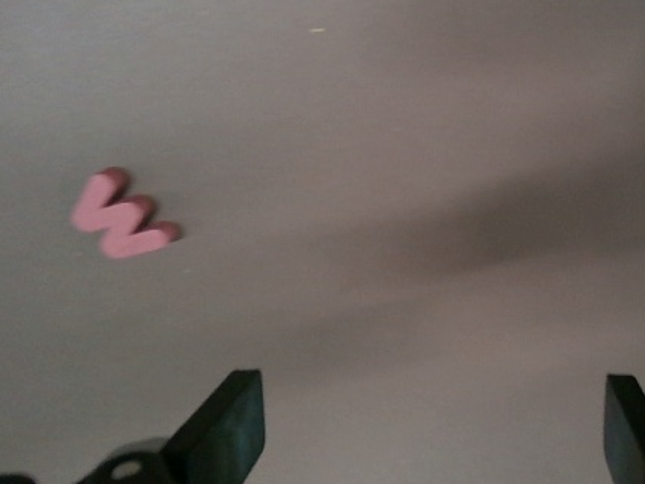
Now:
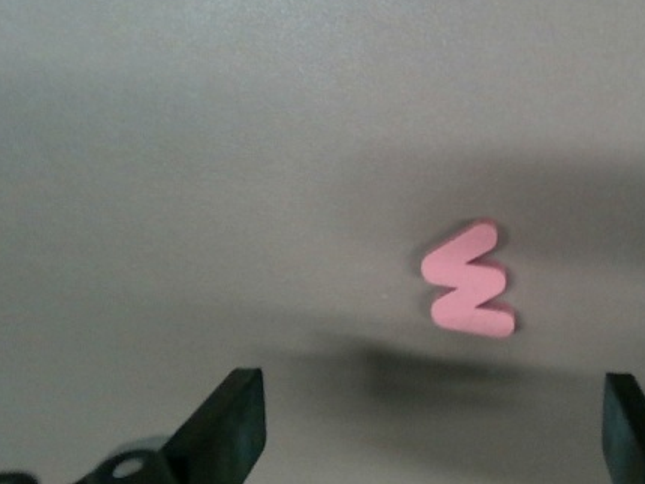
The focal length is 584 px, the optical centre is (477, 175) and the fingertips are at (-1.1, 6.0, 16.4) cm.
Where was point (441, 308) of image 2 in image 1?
[108, 245]
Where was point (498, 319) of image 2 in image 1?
[153, 235]
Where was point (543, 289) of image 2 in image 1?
[181, 200]
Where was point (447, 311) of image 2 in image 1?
[114, 245]
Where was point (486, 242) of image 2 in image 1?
[108, 186]
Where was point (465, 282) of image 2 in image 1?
[112, 220]
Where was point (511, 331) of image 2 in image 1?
[171, 239]
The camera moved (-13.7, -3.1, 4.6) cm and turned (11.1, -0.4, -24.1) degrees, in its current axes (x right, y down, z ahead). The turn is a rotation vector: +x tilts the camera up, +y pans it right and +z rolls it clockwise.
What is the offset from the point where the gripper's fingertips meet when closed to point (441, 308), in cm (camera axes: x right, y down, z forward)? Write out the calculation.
Match in image 1: (108, 245)
Lens distortion: small
Without the rotation = (108, 245) rotated by (-11.1, 0.4, 24.1) degrees = (88, 198)
Parallax in x = 88 - 441 = -353 px
Pixels from centre = 88 - 477 = -389 px
Depth = (focal length · move right - pixels from centre · move ahead) / parallax = (584 · (-13.7) - (-389) · 4.6) / (-353) = (-8000.8 - (-1789.4)) / (-353) = -6211.4 / (-353) = 17.6 cm
Right of the camera = (x - centre x) · depth / focal length = (441 - 477) · 17.6 / 584 = -1.1 cm
Down from the camera = (y - centre y) · depth / focal length = (308 - 175) · 17.6 / 584 = 4.0 cm
From the fingertips = (right, down, depth) - fingertips = (-1.1, 4.0, 17.6) - (-1.1, 6.0, 16.4) = (0.0, -2.0, 1.2) cm
If I closed now, would that point be between the fingertips? maybe
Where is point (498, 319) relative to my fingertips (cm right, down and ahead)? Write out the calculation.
Match in image 1: (153, 235)
Lens distortion: small
Without the rotation = (153, 235) rotated by (-11.1, 0.4, 24.1) degrees = (133, 208)
Parallax in x = 133 - 498 = -365 px
Pixels from centre = 133 - 477 = -344 px
Depth = (focal length · move right - pixels from centre · move ahead) / parallax = (584 · (-13.7) - (-344) · 4.6) / (-365) = (-8000.8 - (-1582.4)) / (-365) = -6418.4 / (-365) = 17.6 cm
Right of the camera = (x - centre x) · depth / focal length = (498 - 477) · 17.6 / 584 = 0.6 cm
Down from the camera = (y - centre y) · depth / focal length = (319 - 175) · 17.6 / 584 = 4.3 cm
From the fingertips = (right, down, depth) - fingertips = (0.6, 4.3, 17.6) - (-1.1, 6.0, 16.4) = (1.7, -1.7, 1.2) cm
If I closed now, would that point be between the fingertips? maybe
